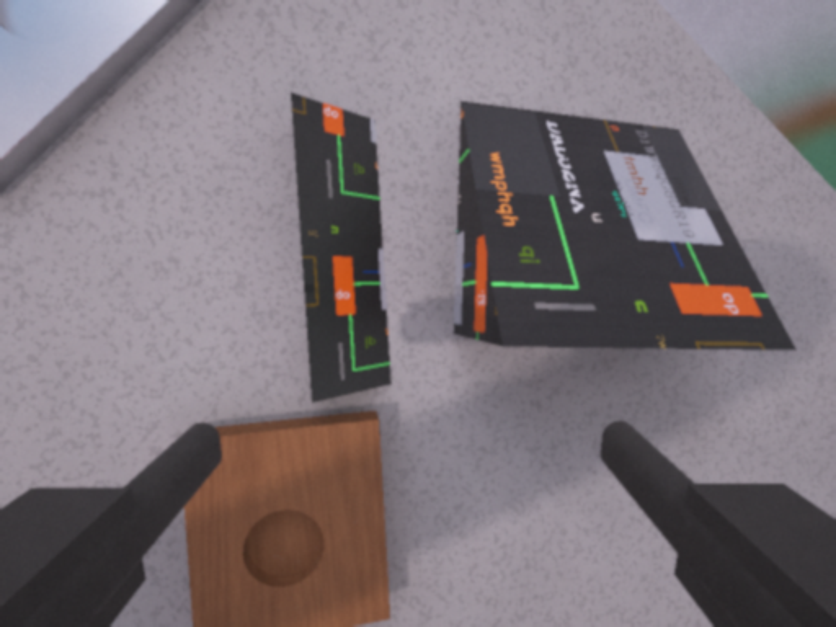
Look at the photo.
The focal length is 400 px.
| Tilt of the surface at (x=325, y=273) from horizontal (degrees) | 32 deg |
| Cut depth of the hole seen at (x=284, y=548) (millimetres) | 9 mm |
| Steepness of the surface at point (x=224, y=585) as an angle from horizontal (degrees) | 0 deg |
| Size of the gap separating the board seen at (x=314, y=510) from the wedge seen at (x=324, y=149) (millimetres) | 14 mm |
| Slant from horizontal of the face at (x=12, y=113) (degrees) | 0 deg |
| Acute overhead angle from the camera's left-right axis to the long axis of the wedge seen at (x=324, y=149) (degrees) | 87 deg |
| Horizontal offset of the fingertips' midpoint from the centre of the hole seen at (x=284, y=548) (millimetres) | 99 mm |
